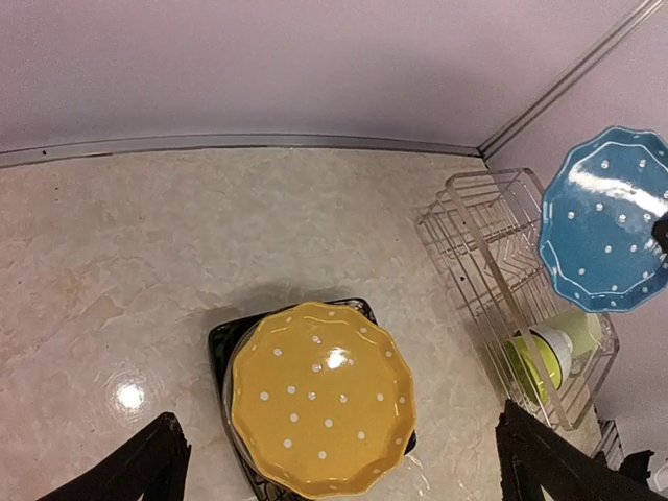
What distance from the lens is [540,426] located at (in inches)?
2.97

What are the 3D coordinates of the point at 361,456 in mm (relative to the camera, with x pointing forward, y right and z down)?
(325, 26, 202)

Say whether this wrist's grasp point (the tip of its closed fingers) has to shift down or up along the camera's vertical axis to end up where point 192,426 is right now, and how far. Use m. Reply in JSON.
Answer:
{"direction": "down", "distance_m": 0.113}

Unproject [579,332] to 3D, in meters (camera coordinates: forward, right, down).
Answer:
(0.477, 0.380, 0.126)

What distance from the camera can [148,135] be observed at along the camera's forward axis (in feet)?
1.42

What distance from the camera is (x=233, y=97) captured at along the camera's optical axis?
17.36 inches

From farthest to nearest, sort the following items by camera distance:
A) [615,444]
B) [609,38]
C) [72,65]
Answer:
[615,444] → [609,38] → [72,65]

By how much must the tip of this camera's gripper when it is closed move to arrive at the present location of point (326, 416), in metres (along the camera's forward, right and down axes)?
(0.235, -0.010, 0.108)

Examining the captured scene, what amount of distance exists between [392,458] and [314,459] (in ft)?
0.27

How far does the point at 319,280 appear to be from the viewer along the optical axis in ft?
1.46

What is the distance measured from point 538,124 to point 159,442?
0.90 meters

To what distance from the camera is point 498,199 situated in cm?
74.3

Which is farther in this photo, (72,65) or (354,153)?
(354,153)

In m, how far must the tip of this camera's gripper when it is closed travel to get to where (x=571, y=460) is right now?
0.06

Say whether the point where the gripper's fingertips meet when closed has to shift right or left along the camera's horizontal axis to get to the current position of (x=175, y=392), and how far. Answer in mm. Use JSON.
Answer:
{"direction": "left", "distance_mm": 152}

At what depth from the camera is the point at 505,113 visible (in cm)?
72.3

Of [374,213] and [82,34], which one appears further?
[374,213]

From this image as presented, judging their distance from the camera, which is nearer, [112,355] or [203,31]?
[112,355]

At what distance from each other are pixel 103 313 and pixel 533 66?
0.79 m

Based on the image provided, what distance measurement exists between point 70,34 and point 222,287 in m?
0.32

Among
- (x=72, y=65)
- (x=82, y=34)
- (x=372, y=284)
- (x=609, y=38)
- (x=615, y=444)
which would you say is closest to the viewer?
(x=82, y=34)

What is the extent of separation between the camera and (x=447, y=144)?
764 millimetres

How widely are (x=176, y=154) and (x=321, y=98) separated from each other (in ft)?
0.73

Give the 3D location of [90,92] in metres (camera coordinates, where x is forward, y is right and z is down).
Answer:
(0.329, -0.279, -0.181)

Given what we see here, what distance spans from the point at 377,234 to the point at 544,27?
1.535 feet

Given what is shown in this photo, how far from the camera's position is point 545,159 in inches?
28.83

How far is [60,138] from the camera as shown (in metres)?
0.36
